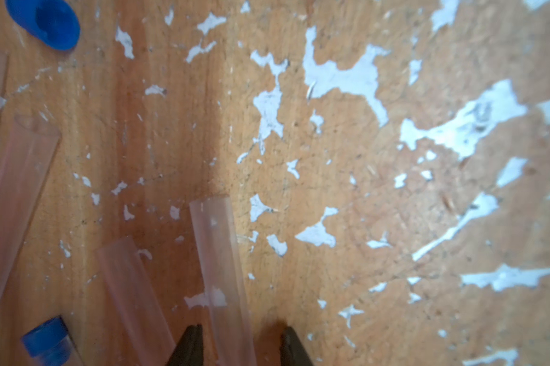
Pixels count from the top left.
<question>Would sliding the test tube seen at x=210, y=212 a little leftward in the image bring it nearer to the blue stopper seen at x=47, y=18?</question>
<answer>Yes</answer>
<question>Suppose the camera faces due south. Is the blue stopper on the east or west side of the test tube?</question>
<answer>East</answer>
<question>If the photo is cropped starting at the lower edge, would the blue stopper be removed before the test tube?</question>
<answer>No</answer>
